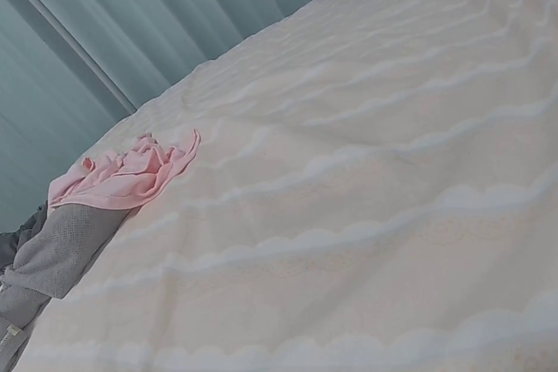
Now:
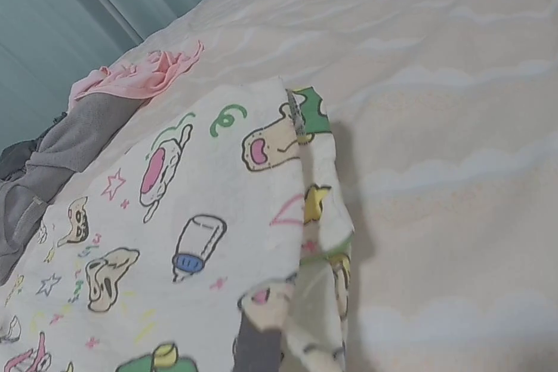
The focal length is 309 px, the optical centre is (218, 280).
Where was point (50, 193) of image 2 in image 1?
[27, 318]
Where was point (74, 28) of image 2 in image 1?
[66, 96]
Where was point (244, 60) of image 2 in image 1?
[257, 178]
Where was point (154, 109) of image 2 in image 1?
[144, 228]
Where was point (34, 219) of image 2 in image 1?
[9, 354]
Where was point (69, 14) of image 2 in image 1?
[60, 81]
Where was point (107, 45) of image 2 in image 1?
[100, 113]
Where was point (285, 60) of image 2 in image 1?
[320, 196]
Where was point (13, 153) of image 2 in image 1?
out of view
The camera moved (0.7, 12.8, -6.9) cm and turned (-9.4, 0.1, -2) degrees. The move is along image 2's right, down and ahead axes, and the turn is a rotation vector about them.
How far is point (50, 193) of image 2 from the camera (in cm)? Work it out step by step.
Same point in image 1: (27, 318)
Lens distortion: too large to triangulate
Depth by eye: about 48.5 cm
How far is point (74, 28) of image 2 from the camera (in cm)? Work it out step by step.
Same point in image 1: (66, 96)
Lens distortion: too large to triangulate
Depth by eye: about 116.3 cm
